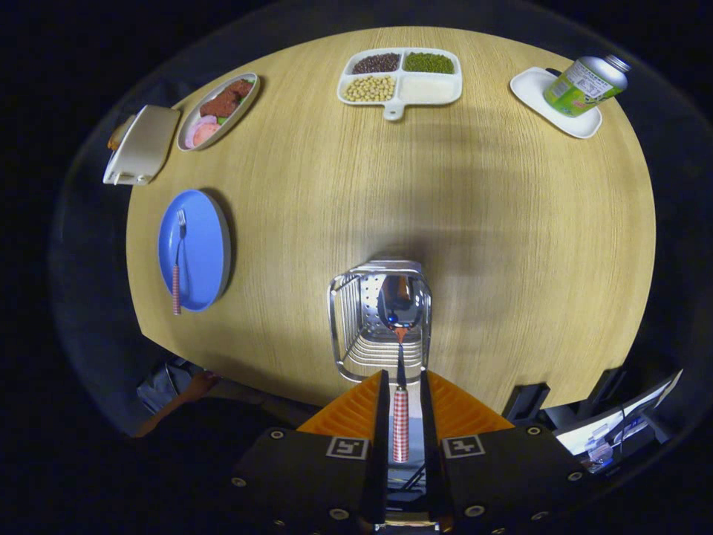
**I want to know how far point (327, 365) is from the camera.**
31.1 centimetres

**I want to know how far point (492, 317) is from the camera.**
23.8 centimetres

**I want to know how far point (344, 205) is from the camera.**
26.7 centimetres

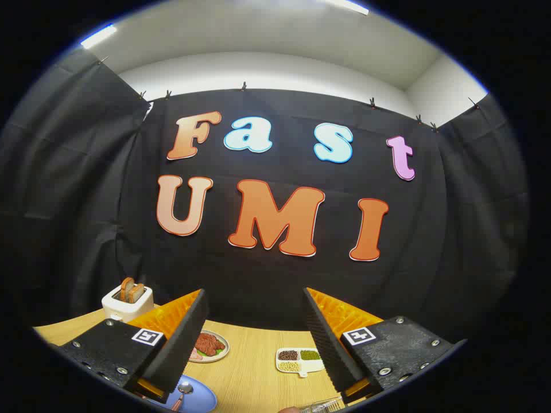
**I want to know how far point (114, 181) is from the camera.**
74.3 centimetres

**I want to know how far point (225, 76) is from the camera.**
89.8 centimetres

**I want to know how far point (131, 264) is from the camera.**
76.7 centimetres

